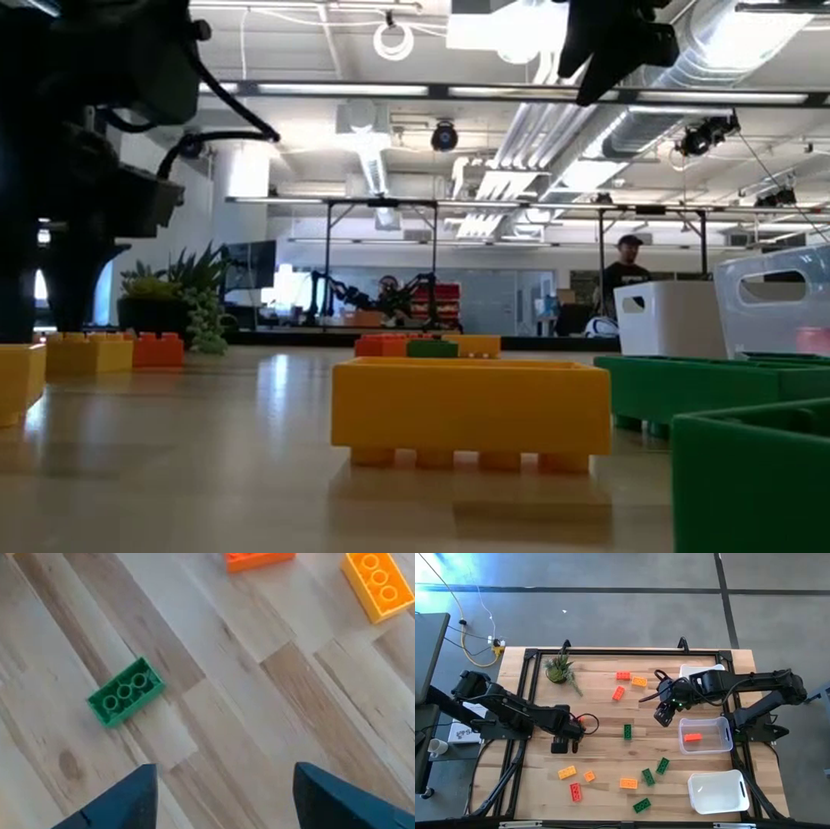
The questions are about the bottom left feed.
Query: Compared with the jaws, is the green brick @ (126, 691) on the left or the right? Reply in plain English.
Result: Left.
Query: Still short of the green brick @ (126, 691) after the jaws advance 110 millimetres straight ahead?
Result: Yes.
